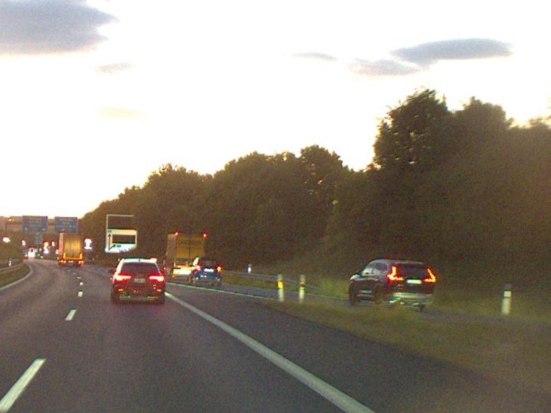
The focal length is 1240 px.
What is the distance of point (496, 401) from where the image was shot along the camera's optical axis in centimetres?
1374

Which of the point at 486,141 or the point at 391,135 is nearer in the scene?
the point at 486,141

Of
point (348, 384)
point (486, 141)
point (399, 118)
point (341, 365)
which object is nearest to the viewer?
point (348, 384)

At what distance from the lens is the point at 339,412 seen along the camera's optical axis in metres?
12.5

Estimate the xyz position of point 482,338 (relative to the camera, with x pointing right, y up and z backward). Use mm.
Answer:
(3699, -2256, -22730)

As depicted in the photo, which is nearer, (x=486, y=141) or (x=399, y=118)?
(x=486, y=141)

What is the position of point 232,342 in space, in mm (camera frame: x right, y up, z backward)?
(-788, -2386, -22769)

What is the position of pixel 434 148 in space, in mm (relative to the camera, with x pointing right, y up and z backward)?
(8419, 2964, -67532)

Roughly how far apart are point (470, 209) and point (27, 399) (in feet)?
154

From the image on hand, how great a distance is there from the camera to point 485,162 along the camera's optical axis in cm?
5857

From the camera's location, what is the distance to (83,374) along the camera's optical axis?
1596 cm

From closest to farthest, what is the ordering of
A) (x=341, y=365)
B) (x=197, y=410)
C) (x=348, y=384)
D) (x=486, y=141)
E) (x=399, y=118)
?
1. (x=197, y=410)
2. (x=348, y=384)
3. (x=341, y=365)
4. (x=486, y=141)
5. (x=399, y=118)

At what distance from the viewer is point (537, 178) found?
54463mm

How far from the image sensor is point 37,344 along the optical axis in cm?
2118

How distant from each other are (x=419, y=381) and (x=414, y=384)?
63 cm

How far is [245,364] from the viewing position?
1773 centimetres

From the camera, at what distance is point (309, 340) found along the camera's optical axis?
23716 mm

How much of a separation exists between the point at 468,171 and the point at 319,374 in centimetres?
4552

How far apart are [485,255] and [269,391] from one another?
1720 inches

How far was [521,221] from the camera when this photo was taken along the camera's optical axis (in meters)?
53.2

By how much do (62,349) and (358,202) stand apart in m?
55.2

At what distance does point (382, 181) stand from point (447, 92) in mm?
6140
